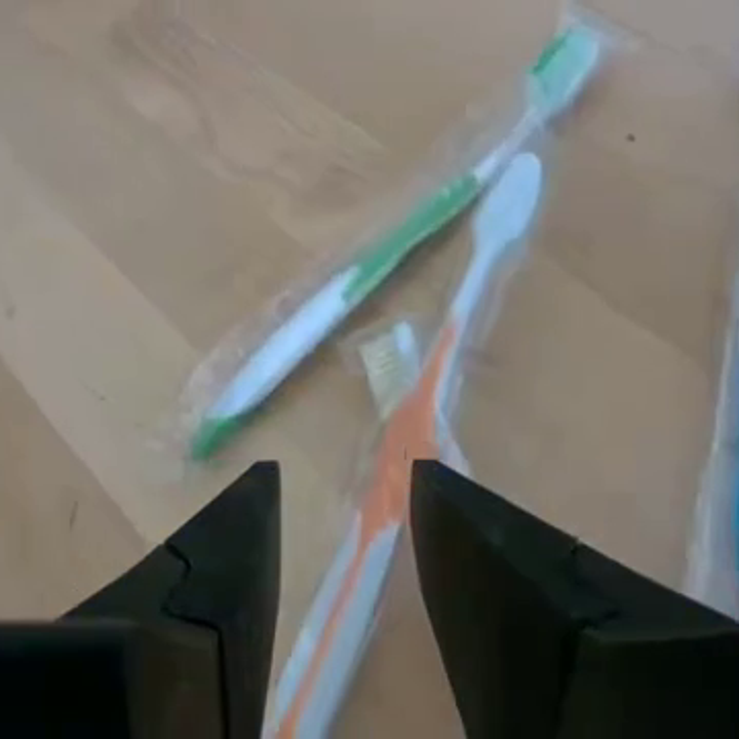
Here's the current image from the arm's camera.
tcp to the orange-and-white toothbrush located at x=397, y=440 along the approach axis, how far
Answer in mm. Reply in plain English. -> For the fingertips to be even with the orange-and-white toothbrush located at x=397, y=440, the arm must advance 64 mm.
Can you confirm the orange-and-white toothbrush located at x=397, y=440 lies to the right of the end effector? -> Yes.
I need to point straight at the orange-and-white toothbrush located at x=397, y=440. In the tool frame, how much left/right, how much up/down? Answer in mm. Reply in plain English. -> The in-plane displacement from the gripper axis to the orange-and-white toothbrush located at x=397, y=440 amounts to 21 mm to the right and 23 mm down.
